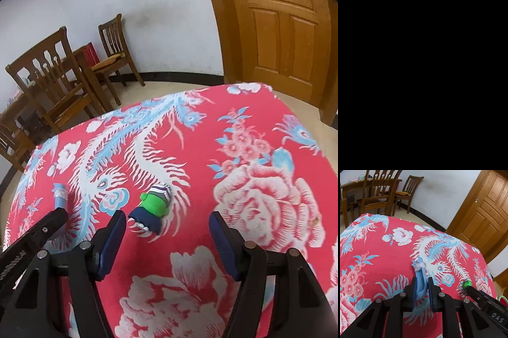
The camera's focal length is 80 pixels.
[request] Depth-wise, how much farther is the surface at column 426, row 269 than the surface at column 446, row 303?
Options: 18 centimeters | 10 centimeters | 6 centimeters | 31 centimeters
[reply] 10 centimeters
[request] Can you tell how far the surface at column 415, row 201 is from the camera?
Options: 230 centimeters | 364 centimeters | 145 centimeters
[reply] 145 centimeters
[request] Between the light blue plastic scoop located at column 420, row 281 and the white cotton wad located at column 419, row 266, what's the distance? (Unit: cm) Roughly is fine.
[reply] 3 centimeters
